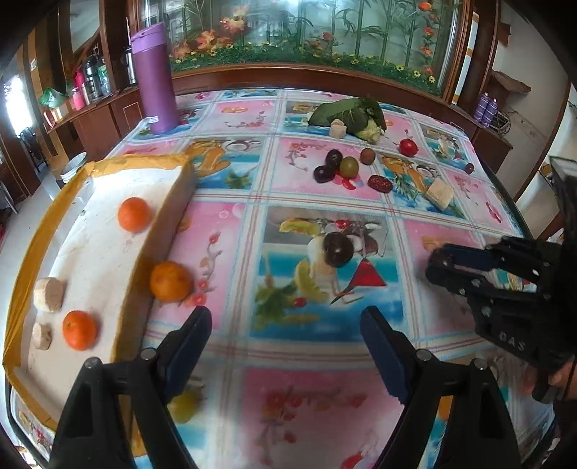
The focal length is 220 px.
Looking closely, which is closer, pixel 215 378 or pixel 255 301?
pixel 215 378

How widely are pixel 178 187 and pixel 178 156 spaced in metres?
0.052

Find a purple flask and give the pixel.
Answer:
(154, 77)

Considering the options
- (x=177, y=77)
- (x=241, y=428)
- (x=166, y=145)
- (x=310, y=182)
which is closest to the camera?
(x=241, y=428)

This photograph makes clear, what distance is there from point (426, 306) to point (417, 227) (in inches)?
3.66

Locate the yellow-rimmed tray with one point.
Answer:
[36, 235]

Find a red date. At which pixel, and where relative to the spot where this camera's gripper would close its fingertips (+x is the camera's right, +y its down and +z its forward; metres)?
(380, 183), offset (0.111, -0.111, 0.102)

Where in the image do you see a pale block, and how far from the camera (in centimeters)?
(438,193), 22.2 centimeters

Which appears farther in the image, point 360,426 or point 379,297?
point 379,297

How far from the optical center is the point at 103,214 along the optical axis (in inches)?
8.03

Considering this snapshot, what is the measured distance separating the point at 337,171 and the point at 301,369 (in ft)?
0.713

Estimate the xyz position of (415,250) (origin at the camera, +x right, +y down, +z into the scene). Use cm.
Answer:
(13.1, 0.2, 19.6)

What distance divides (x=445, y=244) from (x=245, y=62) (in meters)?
1.236

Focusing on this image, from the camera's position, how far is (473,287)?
0.106 metres

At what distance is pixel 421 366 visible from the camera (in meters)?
0.063

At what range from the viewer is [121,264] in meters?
0.171

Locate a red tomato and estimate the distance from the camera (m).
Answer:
[407, 147], 0.289 m

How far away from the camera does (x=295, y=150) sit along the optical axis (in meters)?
0.282

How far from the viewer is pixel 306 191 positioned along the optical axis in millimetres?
234

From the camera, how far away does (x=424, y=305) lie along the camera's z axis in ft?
0.537

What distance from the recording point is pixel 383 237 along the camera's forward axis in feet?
0.665

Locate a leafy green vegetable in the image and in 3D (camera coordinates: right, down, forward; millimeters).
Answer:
[349,113], at (105, -218, 299)

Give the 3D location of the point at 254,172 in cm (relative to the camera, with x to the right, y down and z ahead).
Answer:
(-3.6, -9.0, 25.0)
